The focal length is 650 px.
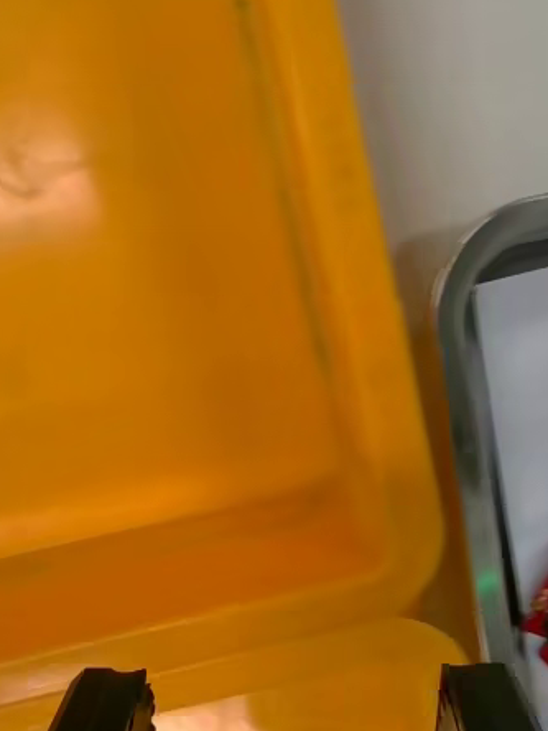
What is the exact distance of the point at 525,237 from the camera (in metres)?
0.208

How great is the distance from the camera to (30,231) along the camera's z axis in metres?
0.231

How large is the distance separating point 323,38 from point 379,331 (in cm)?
7.4

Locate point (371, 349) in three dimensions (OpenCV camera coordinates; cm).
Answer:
(2.6, -0.4, 17.5)

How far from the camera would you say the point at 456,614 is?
0.851 feet

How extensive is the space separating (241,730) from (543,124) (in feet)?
0.896

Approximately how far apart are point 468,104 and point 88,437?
0.184 m

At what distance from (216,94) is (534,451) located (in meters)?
0.177

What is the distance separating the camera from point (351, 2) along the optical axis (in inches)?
8.59

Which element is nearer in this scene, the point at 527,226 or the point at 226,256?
the point at 527,226

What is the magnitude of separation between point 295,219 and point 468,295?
6.6 centimetres

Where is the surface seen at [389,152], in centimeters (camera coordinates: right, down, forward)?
(4.1, -7.5, 22.8)

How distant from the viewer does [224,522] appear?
0.246 metres

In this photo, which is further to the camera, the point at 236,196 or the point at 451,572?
the point at 451,572

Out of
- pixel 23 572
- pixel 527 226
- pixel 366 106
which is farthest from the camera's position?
pixel 23 572

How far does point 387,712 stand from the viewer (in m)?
0.277

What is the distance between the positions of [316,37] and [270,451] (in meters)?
0.146

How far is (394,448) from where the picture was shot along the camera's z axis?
0.181 metres

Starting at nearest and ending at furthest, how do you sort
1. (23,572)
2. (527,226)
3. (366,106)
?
(527,226) → (366,106) → (23,572)

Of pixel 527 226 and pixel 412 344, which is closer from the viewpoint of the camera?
pixel 527 226

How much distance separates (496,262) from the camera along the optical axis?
0.232 metres

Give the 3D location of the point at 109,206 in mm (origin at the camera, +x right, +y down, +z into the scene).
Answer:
(-57, -55, 230)

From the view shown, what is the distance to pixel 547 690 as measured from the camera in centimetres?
27.5
